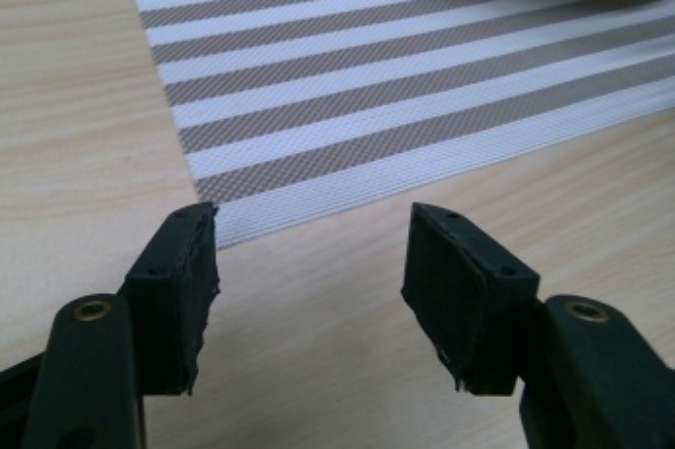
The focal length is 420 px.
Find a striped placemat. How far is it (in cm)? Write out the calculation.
Position in the image: (356, 88)
Endpoints: (174, 113), (646, 113)
Apparent size = 646 - 174 = 472 px
Actual size: about 19.2 cm
Distance = focal length * actual size / apparent size = 420 * 19.2 / 472 = 17.1 cm
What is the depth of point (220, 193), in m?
0.14
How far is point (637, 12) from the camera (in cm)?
21.1
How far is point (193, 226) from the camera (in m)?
0.09
